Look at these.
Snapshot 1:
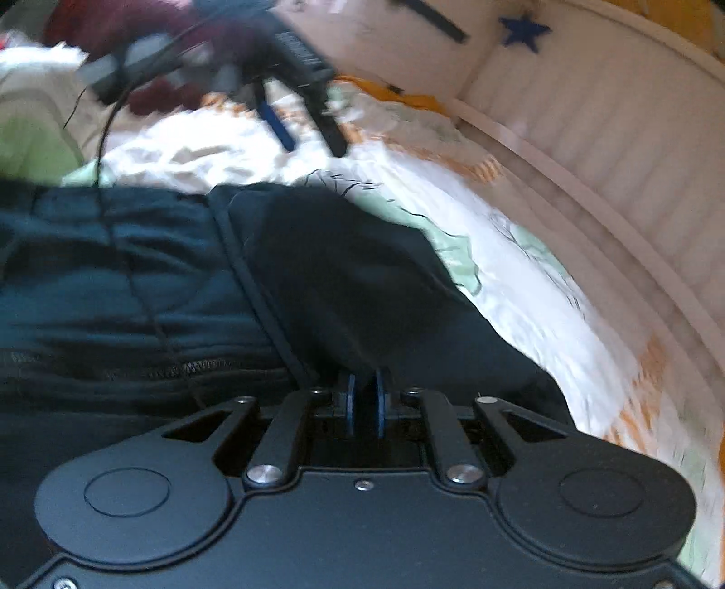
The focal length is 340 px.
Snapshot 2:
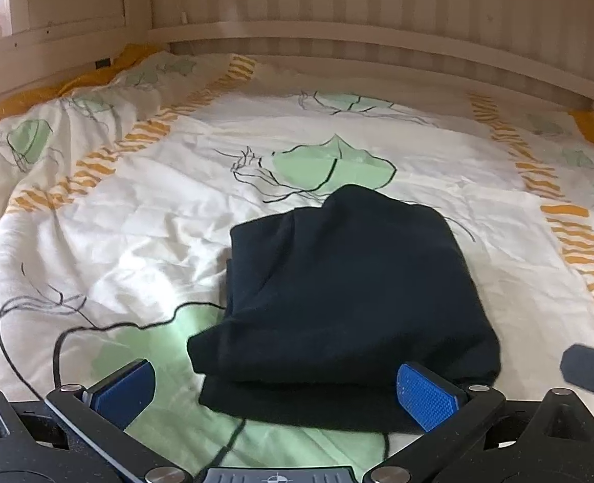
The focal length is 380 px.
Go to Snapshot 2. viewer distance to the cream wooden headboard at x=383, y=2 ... 46.4 inches.
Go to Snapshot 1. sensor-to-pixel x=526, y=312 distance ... 19.2 inches.
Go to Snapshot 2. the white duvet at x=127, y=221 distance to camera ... 18.9 inches.
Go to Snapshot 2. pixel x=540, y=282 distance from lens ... 15.7 inches.
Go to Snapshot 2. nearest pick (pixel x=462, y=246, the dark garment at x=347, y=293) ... The dark garment at x=347, y=293.
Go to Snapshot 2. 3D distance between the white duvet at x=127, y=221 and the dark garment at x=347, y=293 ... 13.6 inches.
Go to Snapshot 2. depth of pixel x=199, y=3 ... 51.1 inches.
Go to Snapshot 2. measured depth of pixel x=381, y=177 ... 24.5 inches.
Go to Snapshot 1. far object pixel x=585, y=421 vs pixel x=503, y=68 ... Pixel x=503, y=68.
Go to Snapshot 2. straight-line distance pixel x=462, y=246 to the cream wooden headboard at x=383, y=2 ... 45.3 inches.
